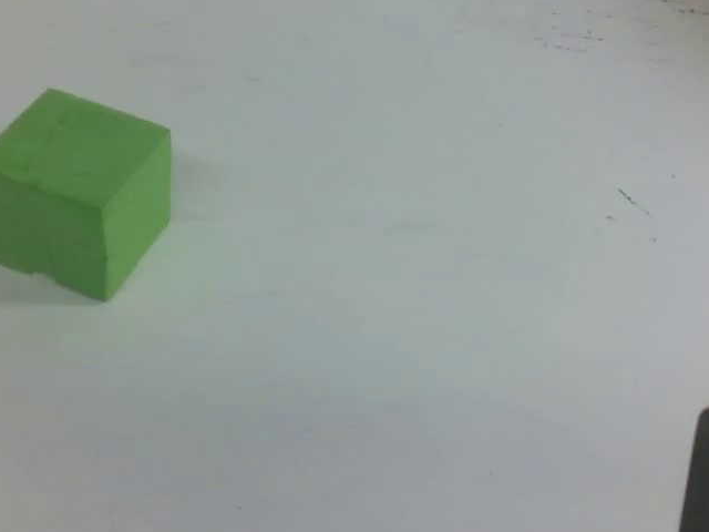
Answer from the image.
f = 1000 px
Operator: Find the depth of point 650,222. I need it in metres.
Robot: 0.318 m
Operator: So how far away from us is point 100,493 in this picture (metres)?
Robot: 0.229 m
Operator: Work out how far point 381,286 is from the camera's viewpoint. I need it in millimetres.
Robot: 284 mm
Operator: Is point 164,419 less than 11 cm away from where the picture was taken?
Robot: nope
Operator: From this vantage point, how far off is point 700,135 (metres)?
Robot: 0.354 m
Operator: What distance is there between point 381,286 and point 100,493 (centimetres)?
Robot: 9.6 cm
